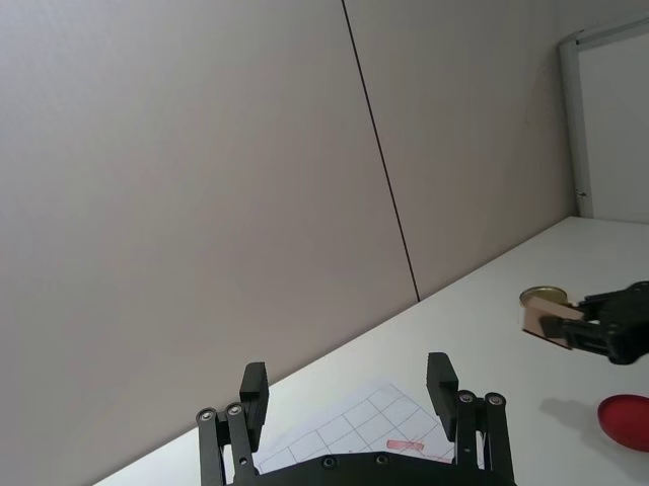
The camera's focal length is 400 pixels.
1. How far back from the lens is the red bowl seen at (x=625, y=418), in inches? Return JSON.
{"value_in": 14.1}
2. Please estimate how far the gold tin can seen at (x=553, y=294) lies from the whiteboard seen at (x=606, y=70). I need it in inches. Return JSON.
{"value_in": 16.3}
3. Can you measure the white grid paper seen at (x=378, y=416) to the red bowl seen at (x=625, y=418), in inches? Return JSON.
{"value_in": 9.2}
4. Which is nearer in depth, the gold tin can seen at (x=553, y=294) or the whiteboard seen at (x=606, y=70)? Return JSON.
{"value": "gold tin can"}
